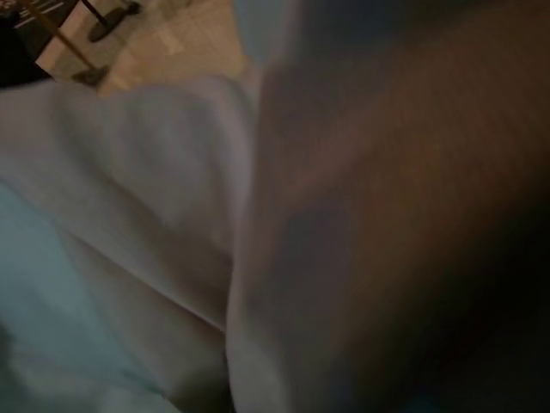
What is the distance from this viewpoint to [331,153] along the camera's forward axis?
92 mm

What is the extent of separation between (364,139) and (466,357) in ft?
0.186

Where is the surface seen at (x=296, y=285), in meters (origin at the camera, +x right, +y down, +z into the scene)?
(0.005, 0.020, 0.082)

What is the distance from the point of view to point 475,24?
88 millimetres

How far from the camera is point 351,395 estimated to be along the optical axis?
0.077 m

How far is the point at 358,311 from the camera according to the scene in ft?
0.251

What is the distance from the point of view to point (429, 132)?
0.084 metres

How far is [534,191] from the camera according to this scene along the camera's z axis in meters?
0.072

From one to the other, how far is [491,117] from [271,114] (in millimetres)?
56

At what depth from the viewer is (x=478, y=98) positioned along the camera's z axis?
0.081 meters

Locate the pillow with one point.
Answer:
(130,216)

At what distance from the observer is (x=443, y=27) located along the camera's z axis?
0.092 metres

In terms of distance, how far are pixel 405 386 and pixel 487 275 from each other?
3.1 centimetres

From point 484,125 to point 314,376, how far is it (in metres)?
0.068

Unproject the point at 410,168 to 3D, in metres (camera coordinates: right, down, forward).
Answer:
(0.032, -0.008, 0.082)
